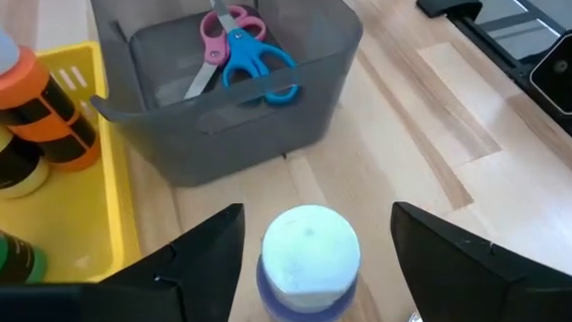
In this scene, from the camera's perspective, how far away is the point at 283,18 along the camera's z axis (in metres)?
0.27

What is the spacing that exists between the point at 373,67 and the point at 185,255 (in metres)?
0.24

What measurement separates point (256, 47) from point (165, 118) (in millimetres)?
136

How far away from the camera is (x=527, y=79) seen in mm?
254

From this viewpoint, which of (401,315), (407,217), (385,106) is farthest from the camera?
(385,106)

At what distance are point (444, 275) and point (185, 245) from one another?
0.199 ft

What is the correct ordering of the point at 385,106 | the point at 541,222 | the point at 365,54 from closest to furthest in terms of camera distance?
the point at 541,222 → the point at 385,106 → the point at 365,54

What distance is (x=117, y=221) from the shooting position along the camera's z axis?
5.27 inches

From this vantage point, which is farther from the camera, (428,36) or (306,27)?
(428,36)

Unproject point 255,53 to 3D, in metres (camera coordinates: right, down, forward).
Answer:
(-0.023, -0.083, 0.253)

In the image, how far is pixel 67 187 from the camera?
0.21m

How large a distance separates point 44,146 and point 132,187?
0.05 metres

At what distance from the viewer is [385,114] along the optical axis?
0.24 m

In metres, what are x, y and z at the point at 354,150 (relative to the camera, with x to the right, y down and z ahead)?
(0.047, -0.007, 0.225)

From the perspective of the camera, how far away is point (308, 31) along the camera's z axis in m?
0.23

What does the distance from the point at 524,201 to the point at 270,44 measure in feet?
0.72

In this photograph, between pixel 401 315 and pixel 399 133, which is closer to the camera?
pixel 401 315

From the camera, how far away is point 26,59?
6.36 inches

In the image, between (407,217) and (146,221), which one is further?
(146,221)

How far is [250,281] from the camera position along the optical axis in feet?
0.59

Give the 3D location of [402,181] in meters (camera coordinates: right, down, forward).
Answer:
(0.076, 0.013, 0.211)

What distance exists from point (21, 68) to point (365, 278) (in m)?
0.20

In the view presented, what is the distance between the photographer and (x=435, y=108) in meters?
0.24
